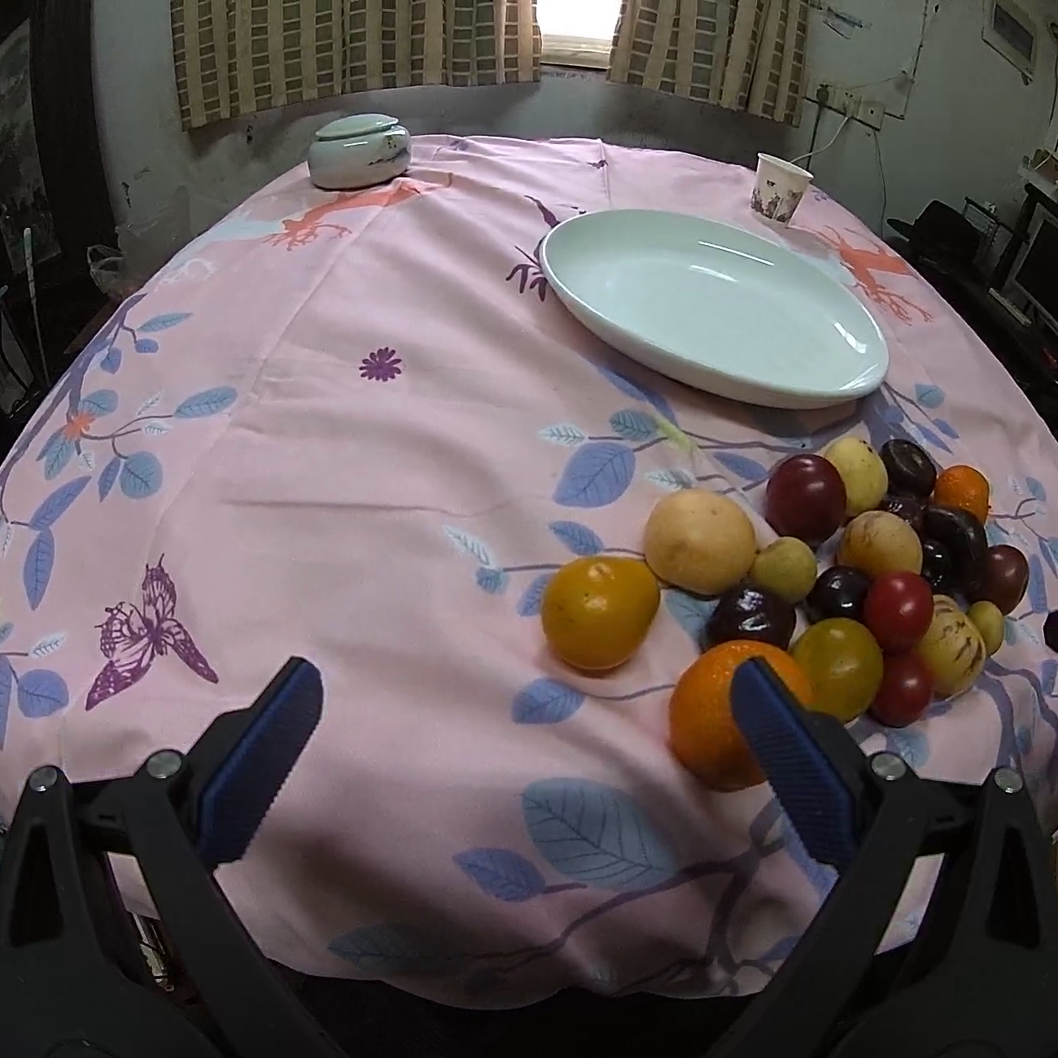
Between the empty white oval plate located at (715,305) and the white lidded bowl located at (360,150), what's the distance?

~46.6 cm

Could you tell me the width of the yellow-orange fruit?

~3.8 cm

Which one is closer up, the paper cup or the yellow-orange fruit?

the yellow-orange fruit

